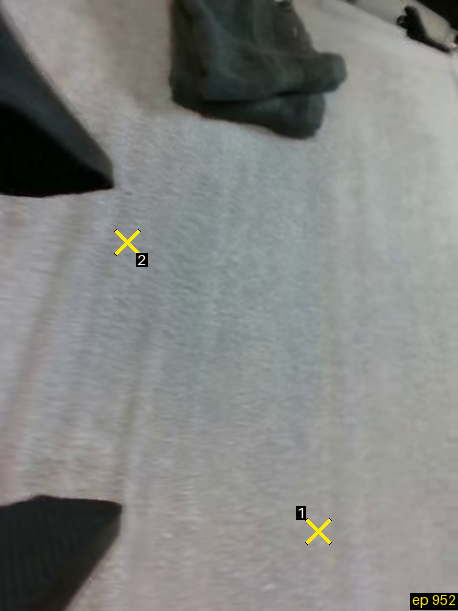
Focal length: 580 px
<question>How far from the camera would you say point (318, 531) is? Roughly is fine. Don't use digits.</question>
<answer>Sixteen inches</answer>
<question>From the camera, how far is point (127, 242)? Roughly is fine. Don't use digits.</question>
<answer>Eighteen inches</answer>
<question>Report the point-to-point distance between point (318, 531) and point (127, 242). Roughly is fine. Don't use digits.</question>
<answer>Ten inches</answer>
